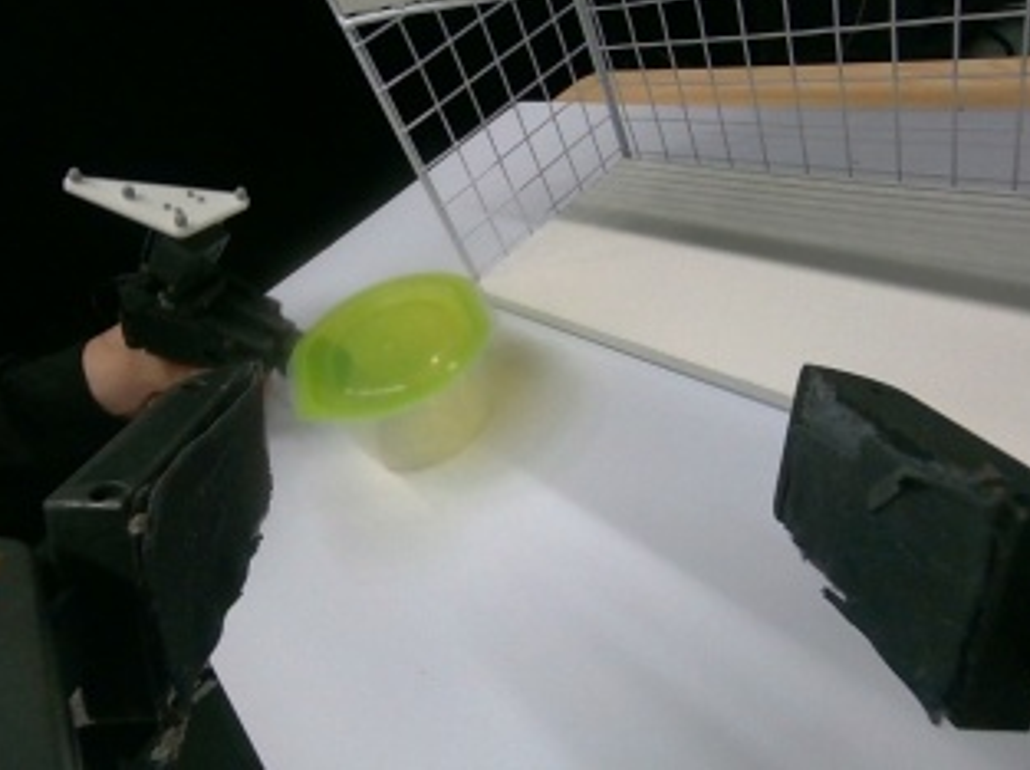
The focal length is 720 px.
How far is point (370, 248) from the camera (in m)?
0.609
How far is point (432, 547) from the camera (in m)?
0.334
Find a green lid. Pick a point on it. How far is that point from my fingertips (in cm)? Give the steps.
Where the fingertips would meet: at (509, 416), depth ~ 11.2 cm
Green lid: at (399, 340), depth ~ 38.3 cm
Forward = object depth - fingertip depth = 38.3 - 11.2 = 27.1 cm
Right of the fingertips ~ -3.7 cm
Down from the fingertips ~ -2.5 cm
Total distance = sqrt(forward**2 + right**2 + down**2) = sqrt(27.1**2 + (-3.7)**2 + (-2.5)**2) = 27.5 cm
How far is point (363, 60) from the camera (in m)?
0.384
